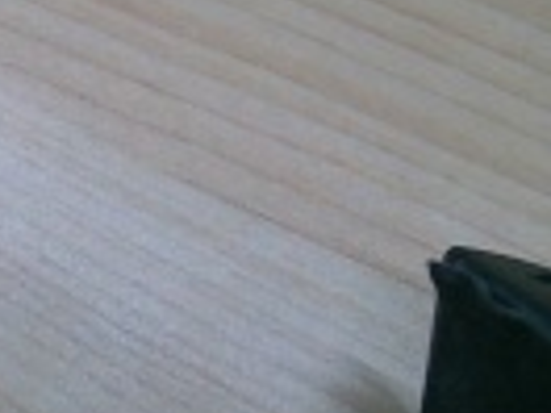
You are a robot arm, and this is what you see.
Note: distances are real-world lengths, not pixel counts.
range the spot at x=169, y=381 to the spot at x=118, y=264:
1.7 centimetres
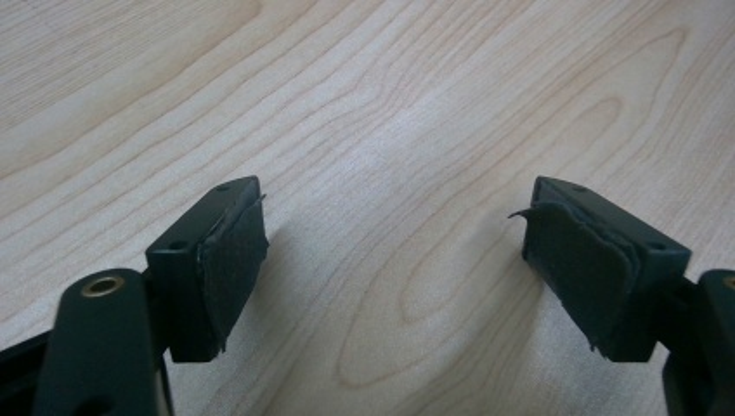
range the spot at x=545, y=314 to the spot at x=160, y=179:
11.7 centimetres
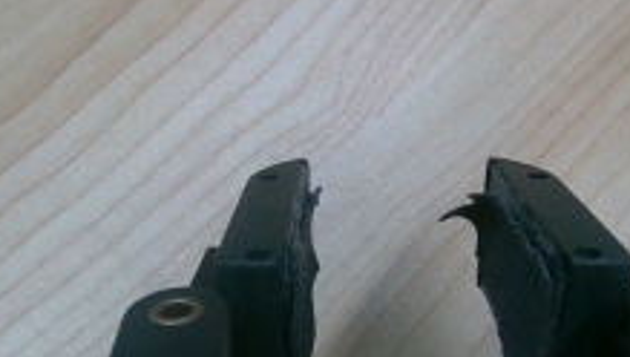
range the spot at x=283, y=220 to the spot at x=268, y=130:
6.4 centimetres
